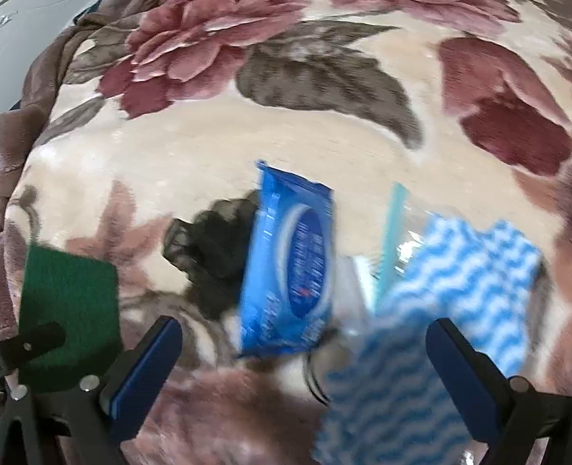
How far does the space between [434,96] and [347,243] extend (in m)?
0.192

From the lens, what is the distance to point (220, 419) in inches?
7.09

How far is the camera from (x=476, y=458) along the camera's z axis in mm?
109

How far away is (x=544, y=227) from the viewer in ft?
0.509

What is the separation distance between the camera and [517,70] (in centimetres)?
24.2

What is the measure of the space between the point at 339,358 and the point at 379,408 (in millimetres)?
61

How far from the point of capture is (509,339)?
0.112 metres

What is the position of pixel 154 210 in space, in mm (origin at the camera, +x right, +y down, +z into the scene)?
(-136, -23, 280)

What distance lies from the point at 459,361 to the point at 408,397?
2.52 inches

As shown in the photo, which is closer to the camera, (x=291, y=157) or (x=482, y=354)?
(x=482, y=354)

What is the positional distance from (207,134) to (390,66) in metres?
0.224

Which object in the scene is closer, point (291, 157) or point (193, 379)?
point (193, 379)

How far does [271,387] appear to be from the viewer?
0.622 ft

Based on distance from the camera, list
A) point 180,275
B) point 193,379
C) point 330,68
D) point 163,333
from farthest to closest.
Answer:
point 330,68 > point 180,275 > point 193,379 > point 163,333

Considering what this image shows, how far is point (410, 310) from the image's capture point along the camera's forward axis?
133 millimetres

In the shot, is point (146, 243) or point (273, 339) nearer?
point (273, 339)

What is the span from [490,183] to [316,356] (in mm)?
189

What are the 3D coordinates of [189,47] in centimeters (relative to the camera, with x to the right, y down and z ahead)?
(-20.1, -37.9, 49.3)

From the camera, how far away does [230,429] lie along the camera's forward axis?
0.176 m

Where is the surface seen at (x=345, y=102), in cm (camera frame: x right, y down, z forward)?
(6.1, -13.7, 28.2)

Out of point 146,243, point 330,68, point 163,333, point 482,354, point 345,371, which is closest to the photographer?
point 482,354

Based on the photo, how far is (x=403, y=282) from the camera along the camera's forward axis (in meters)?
0.145

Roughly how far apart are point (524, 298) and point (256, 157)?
9.46 inches
